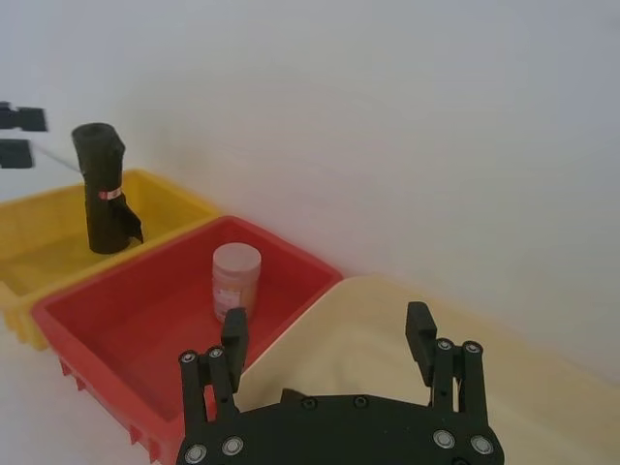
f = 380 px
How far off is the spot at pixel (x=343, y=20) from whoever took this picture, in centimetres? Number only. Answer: 34.0
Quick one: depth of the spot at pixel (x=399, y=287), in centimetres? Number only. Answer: 41.0
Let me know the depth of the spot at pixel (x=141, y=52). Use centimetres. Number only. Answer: 49.1
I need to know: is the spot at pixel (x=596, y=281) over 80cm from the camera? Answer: No.
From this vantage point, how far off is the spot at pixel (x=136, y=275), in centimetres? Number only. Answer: 38.7
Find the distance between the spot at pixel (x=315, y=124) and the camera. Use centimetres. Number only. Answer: 39.9
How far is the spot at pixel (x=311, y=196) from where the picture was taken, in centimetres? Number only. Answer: 43.9
